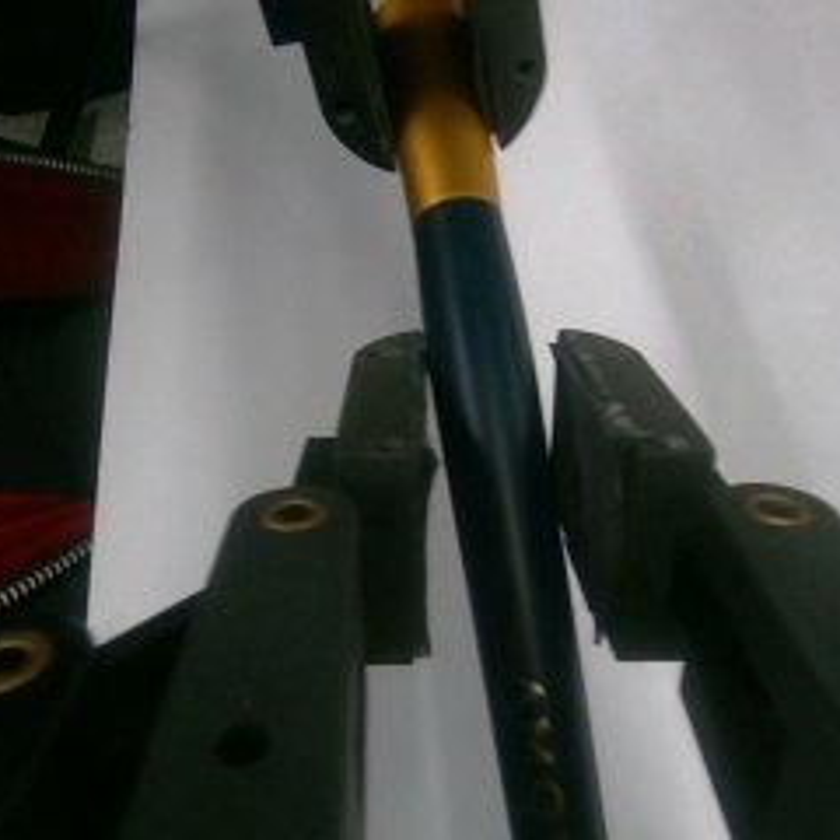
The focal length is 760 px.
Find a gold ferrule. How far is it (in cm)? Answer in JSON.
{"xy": [446, 148], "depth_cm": 9.9}
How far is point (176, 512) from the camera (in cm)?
18.7
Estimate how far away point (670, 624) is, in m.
0.08
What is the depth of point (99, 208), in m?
0.29
